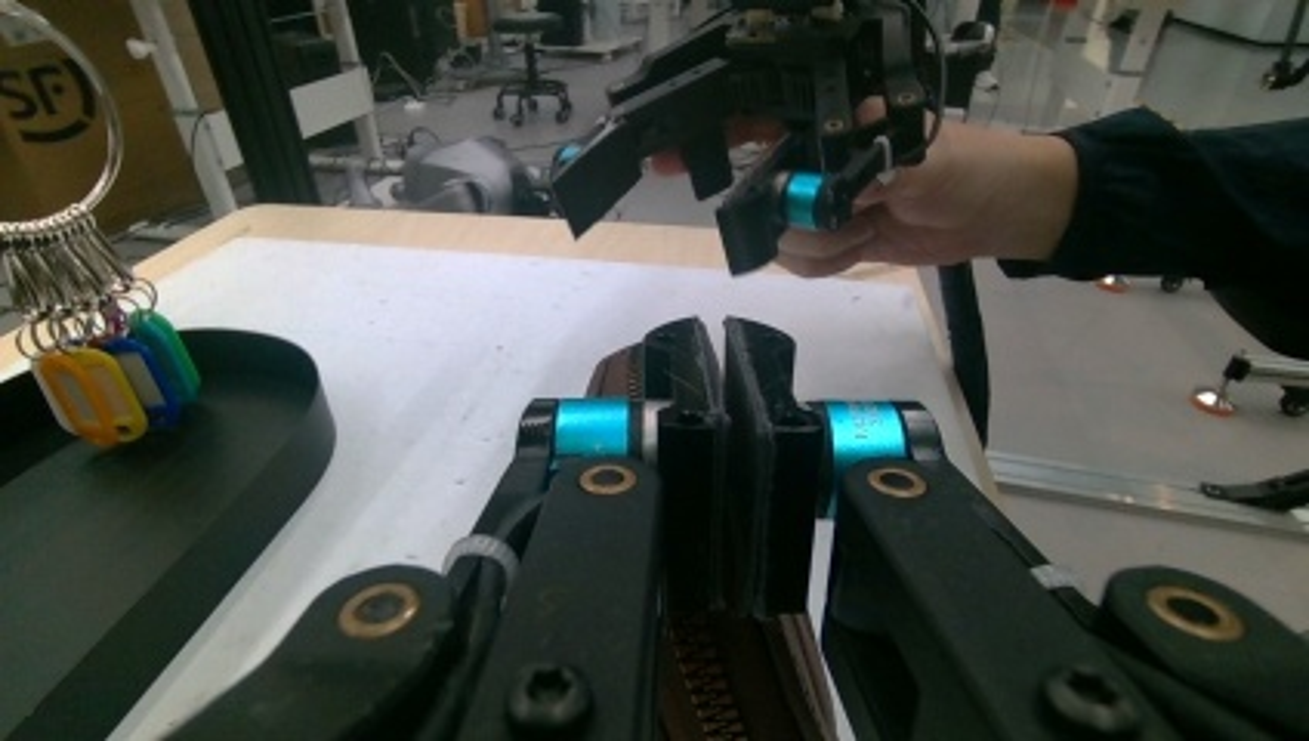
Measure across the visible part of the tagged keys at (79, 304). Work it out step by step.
True size ≈ 9.4 cm
Opposite edges: (35, 222), (147, 432)
Apparent size = √((147 - 35)² + (432 - 222)²) = 238 px
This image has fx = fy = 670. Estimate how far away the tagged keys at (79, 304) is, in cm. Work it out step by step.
Distance = focal length · true size / apparent size = 670 · 9.4 / 238 = 26.5 cm
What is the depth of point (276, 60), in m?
1.13
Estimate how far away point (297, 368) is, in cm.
32.5
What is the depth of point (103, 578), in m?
0.25
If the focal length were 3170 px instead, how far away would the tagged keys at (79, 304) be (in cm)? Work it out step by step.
Distance = focal length · true size / apparent size = 3170 · 9.4 / 238 = 125.2 cm
